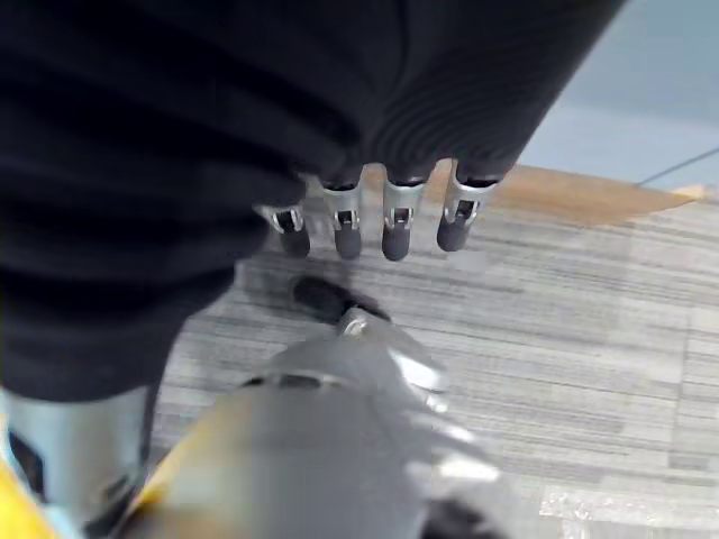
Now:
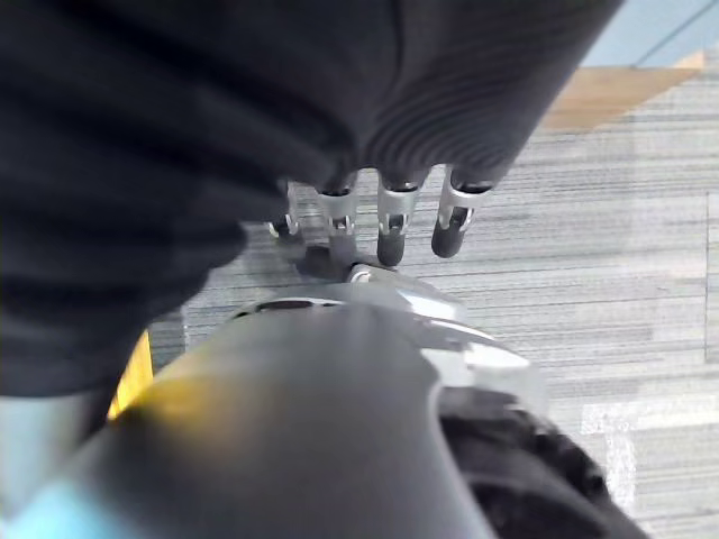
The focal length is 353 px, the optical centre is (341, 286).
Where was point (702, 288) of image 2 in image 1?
[675, 393]
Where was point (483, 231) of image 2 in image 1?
[477, 297]
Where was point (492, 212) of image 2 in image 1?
[489, 281]
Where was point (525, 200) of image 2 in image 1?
[522, 277]
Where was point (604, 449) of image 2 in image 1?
[559, 534]
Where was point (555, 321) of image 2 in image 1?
[532, 397]
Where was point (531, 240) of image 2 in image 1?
[522, 315]
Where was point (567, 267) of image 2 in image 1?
[551, 348]
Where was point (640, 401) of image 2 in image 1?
[601, 492]
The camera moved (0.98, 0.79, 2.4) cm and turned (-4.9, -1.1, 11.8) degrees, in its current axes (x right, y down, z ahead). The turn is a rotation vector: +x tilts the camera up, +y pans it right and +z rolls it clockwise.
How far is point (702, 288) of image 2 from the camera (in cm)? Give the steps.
Match in image 1: (675, 393)
Lens distortion: small
With the camera's turn undone = (675, 393) rotated by (4.9, 1.1, -11.8) degrees = (695, 292)
Disparity in x = 695 − 702 = -7 px, too small to triangulate
Depth ≈ 59.5 cm
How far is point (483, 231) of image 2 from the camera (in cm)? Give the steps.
Match in image 1: (477, 297)
Lens distortion: small
With the camera's turn undone = (477, 297) rotated by (4.9, 1.1, -11.8) degrees = (482, 238)
Disparity in y = 238 − 231 = 7 px, too small to triangulate
Depth ≈ 58.7 cm
